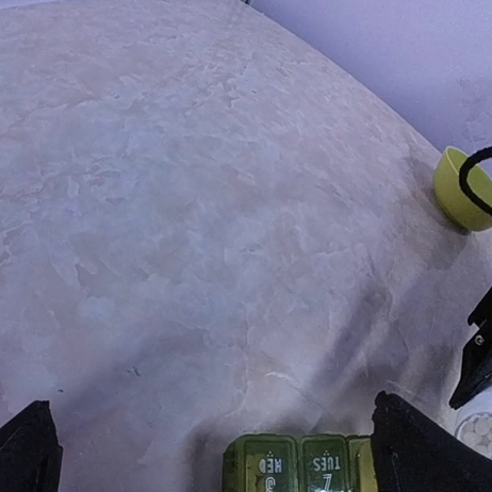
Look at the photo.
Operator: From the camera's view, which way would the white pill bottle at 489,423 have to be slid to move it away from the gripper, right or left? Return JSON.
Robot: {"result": "right"}
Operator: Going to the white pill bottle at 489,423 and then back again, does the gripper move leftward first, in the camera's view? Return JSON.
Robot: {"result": "no"}
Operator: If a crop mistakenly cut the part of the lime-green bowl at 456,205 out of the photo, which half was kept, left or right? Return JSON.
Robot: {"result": "left"}
